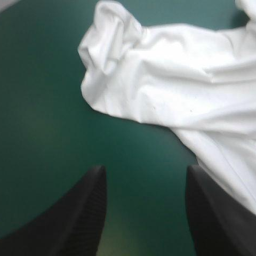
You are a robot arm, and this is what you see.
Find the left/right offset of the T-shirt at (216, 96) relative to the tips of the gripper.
10.2 centimeters to the right

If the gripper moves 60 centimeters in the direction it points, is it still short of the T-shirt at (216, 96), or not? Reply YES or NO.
NO

